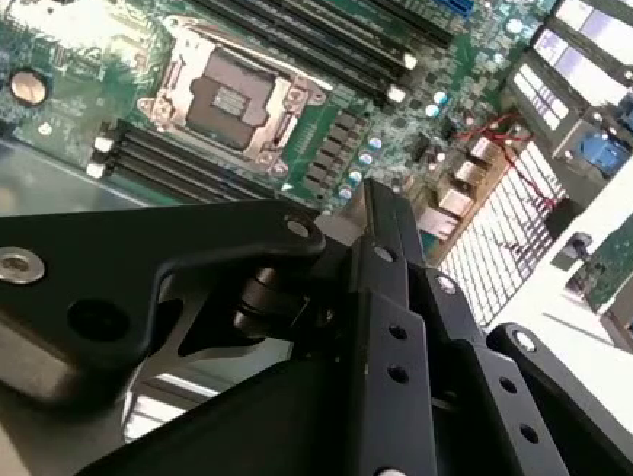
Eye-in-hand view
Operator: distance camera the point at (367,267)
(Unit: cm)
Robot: ~10.9 cm
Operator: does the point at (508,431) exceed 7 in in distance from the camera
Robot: no
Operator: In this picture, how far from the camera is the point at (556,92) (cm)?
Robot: ~27.2 cm
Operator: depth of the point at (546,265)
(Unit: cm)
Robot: ~23.5 cm
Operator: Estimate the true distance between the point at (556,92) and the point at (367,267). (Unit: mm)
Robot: ~209 mm
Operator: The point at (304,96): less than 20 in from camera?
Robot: yes
